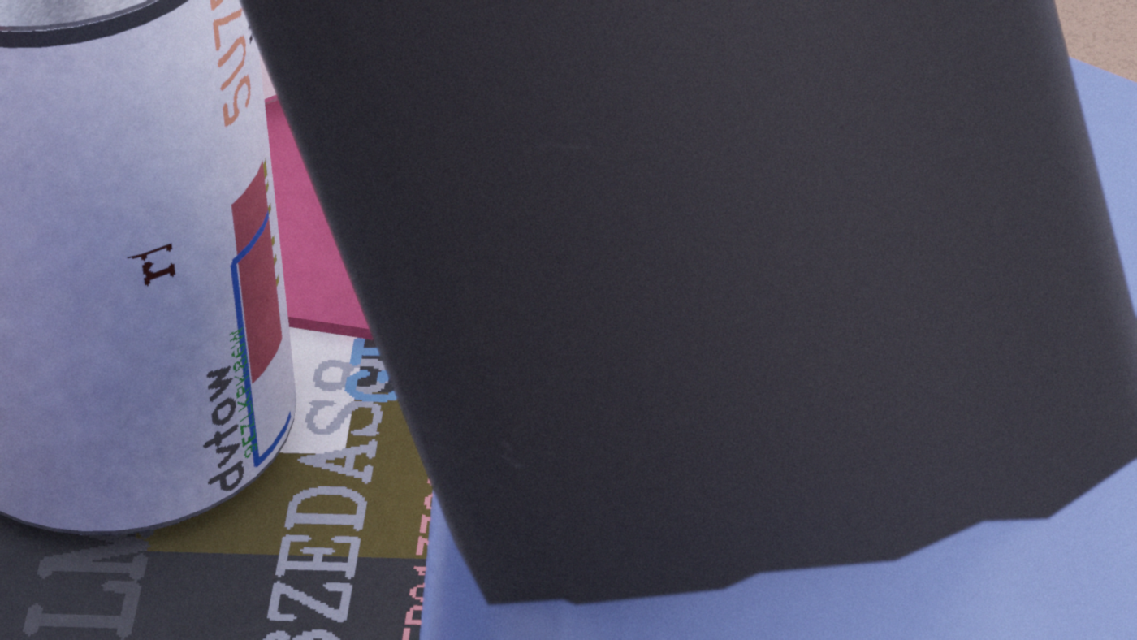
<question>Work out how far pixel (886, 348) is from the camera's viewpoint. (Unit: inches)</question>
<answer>18.0 inches</answer>
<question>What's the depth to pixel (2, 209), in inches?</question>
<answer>31.0 inches</answer>
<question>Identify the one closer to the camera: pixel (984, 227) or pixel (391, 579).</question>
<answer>pixel (984, 227)</answer>
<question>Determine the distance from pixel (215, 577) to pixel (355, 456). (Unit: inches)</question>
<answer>1.5 inches</answer>
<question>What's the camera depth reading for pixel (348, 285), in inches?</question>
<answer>34.9 inches</answer>
